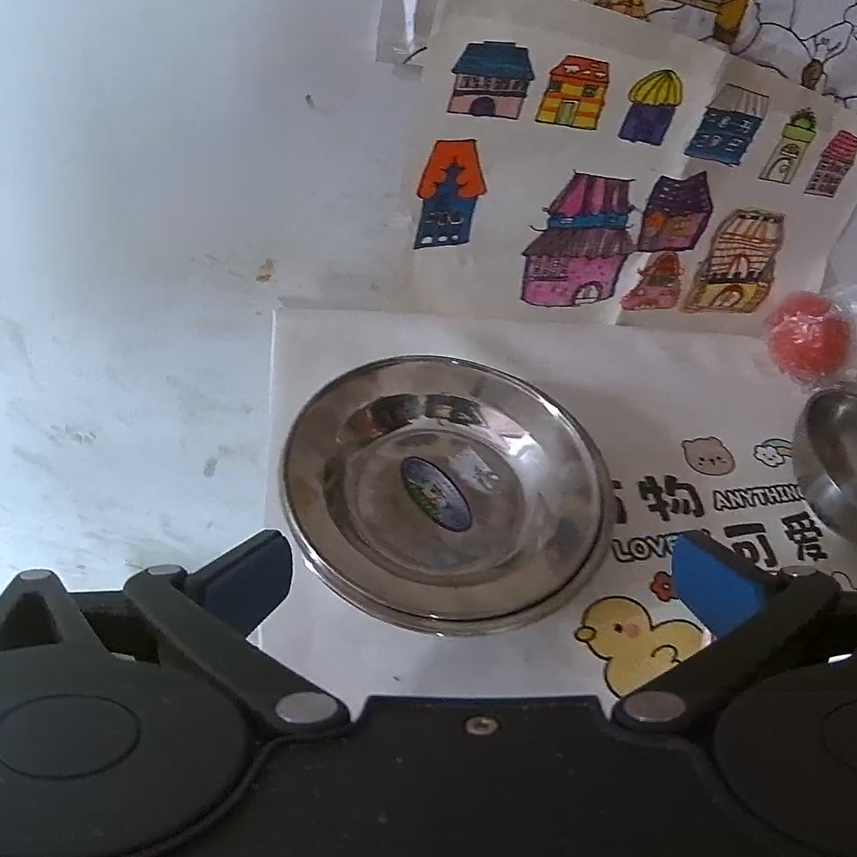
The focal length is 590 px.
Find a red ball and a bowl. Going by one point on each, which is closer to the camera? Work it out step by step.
Red ball: pixel (808, 336), depth ≈ 41.8 cm
Bowl: pixel (446, 497), depth ≈ 30.2 cm
Compare the depths: 30.2 < 41.8
Answer: bowl
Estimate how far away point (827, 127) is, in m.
0.360
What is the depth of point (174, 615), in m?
0.074
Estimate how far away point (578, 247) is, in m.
0.405
